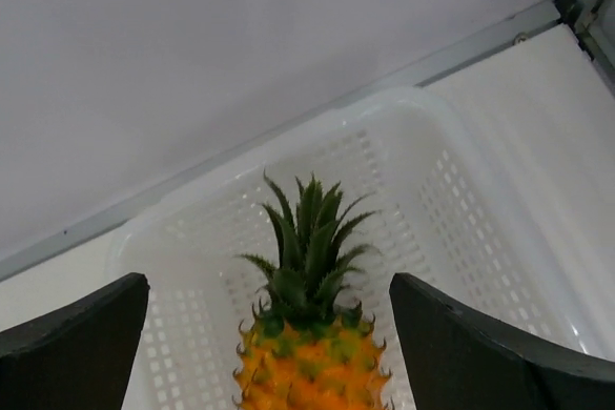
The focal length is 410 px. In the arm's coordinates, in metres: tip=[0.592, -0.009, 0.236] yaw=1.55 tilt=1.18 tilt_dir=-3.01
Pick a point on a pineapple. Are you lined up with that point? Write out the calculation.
Pineapple: pixel (310, 378)
Where the gripper would land if it went straight down: (331, 306)
Offset right in the picture ~ -0.011 m
Offset up in the picture ~ -0.042 m
Picture right, in the arm's axes = (cos(yaw), sin(yaw)) = (cos(1.55), sin(1.55)) = (0.021, 1.000)
Picture up, in the arm's axes = (-sin(yaw), cos(yaw)) = (-1.000, 0.021)
Move = offset right * picture right + offset up * picture up = -0.011 * (0.021, 1.000) + (-0.042) * (-1.000, 0.021) = (0.042, -0.012) m
Target = tip + move = (0.592, -0.009) + (0.042, -0.012) = (0.634, -0.021) m
Distance to move = sqrt(0.042**2 + (-0.012)**2) = 0.044 m
Lined up (within 0.02 m)? 0.044 >= 0.02, so no
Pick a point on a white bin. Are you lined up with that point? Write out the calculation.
White bin: pixel (454, 227)
Where the gripper would land if it went straight down: (331, 306)
Offset right in the picture ~ 0.080 m
Offset up in the picture ~ 0.057 m
Picture right, in the arm's axes = (cos(yaw), sin(yaw)) = (cos(1.55), sin(1.55)) = (0.021, 1.000)
Picture up, in the arm's axes = (-sin(yaw), cos(yaw)) = (-1.000, 0.021)
Move = offset right * picture right + offset up * picture up = 0.080 * (0.021, 1.000) + 0.057 * (-1.000, 0.021) = (-0.055, 0.081) m
Target = tip + move = (0.592, -0.009) + (-0.055, 0.081) = (0.537, 0.072) m
Distance to move = sqrt((-0.055)**2 + 0.081**2) = 0.098 m
Lined up (within 0.02 m)? 0.098 >= 0.02, so no
